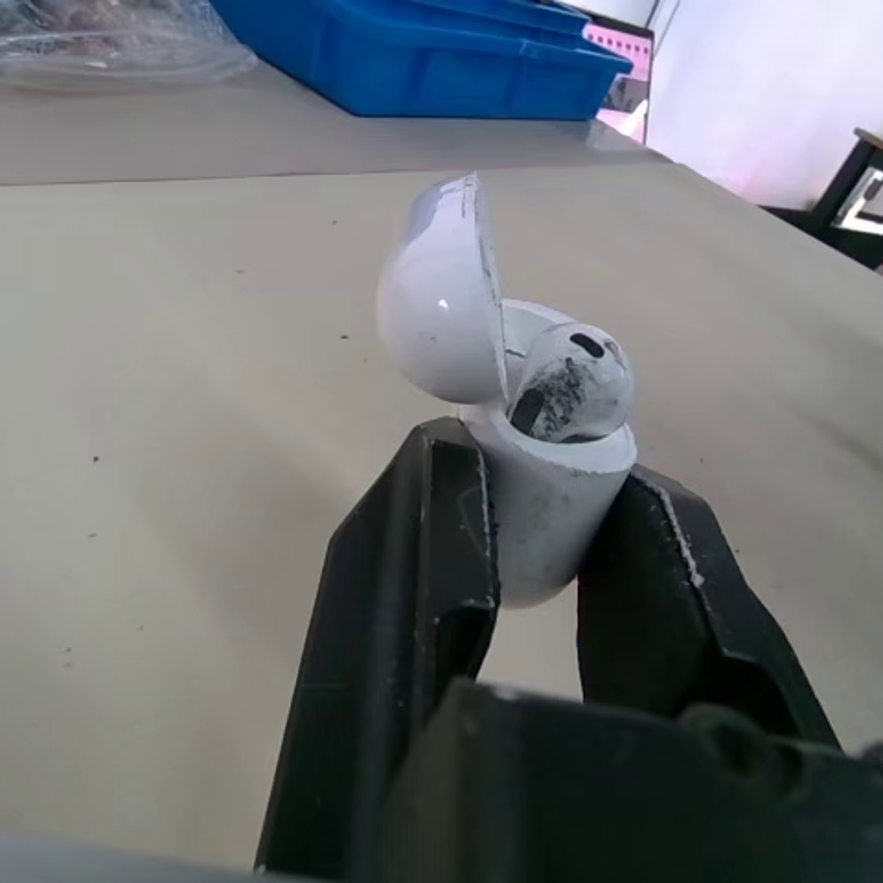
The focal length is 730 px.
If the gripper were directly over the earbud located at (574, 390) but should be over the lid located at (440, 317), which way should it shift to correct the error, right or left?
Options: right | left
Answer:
left
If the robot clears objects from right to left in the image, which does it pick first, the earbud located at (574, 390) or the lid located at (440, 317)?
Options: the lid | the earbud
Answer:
the earbud
